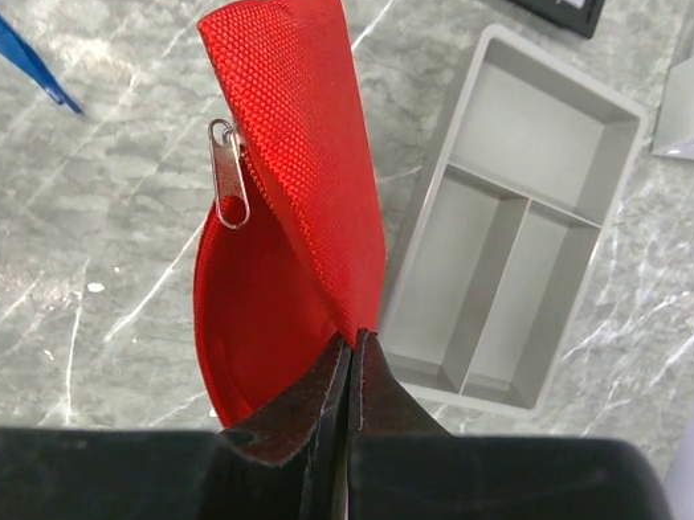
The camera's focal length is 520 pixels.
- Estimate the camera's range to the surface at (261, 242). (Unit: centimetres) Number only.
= 16
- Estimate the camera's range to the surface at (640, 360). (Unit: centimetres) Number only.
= 44
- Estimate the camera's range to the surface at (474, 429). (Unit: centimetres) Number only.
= 40
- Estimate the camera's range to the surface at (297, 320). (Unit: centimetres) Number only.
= 17
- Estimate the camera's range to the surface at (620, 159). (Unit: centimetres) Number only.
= 36
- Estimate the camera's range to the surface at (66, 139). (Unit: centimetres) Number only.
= 29
